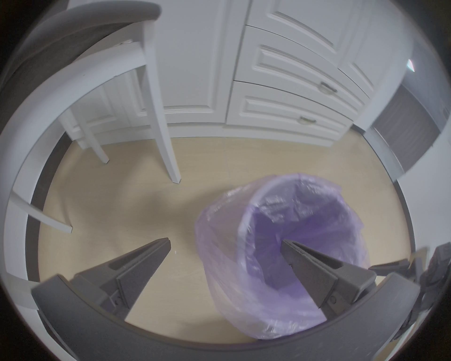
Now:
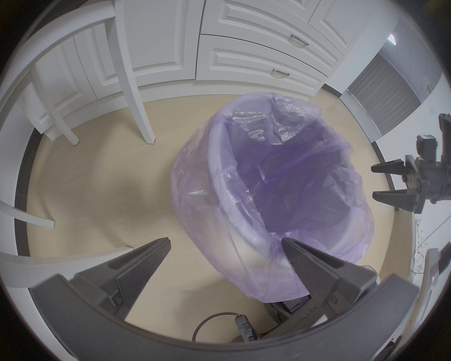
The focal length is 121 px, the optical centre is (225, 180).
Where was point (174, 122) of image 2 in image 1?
[200, 164]
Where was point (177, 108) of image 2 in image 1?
[205, 149]
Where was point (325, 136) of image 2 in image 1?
[341, 214]
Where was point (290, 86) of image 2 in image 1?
[316, 132]
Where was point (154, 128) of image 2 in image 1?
[181, 167]
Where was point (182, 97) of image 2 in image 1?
[211, 137]
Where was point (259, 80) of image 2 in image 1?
[285, 126]
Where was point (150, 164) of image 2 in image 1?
[174, 204]
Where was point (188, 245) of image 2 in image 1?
[196, 285]
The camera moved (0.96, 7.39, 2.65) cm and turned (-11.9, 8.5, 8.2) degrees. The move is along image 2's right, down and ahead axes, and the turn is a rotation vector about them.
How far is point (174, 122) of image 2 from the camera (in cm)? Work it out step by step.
In image 1: (200, 164)
Lens distortion: too large to triangulate
Estimated depth ≈ 39.6 cm
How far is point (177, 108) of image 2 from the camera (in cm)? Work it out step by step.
In image 1: (205, 149)
Lens distortion: too large to triangulate
Estimated depth ≈ 42.4 cm
